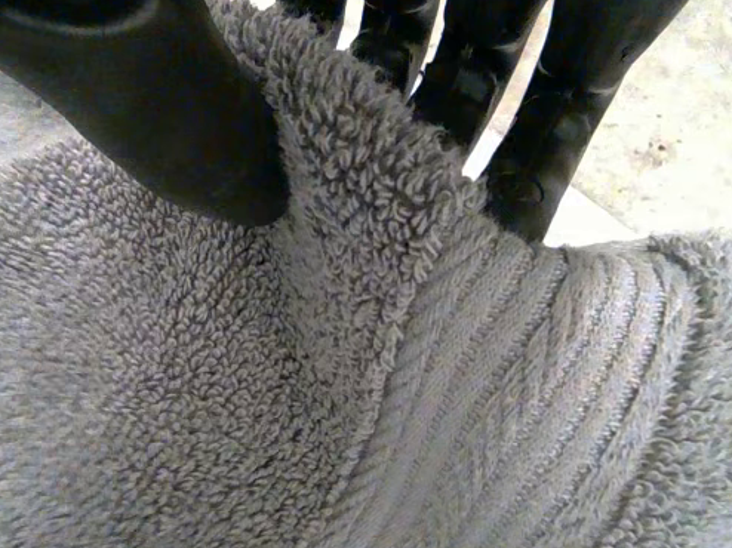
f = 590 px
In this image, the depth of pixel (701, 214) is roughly 0.566 m.
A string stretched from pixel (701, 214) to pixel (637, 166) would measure 0.071 m.
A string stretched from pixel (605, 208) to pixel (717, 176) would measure 0.099 m.
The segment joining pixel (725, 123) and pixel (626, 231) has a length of 0.124 m.
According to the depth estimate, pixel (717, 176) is 0.551 m from the camera.
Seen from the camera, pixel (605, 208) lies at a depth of 0.609 m.
